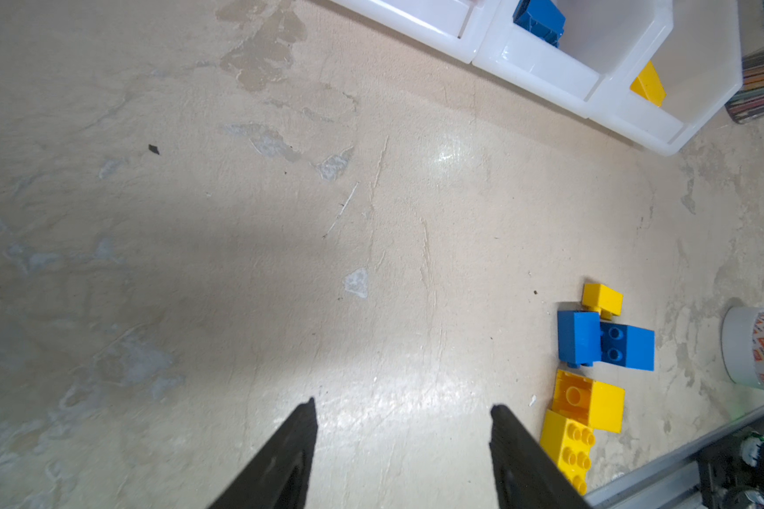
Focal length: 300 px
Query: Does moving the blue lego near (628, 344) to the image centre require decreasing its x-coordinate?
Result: yes
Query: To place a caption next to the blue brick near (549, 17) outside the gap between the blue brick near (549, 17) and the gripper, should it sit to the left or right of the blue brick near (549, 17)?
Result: right
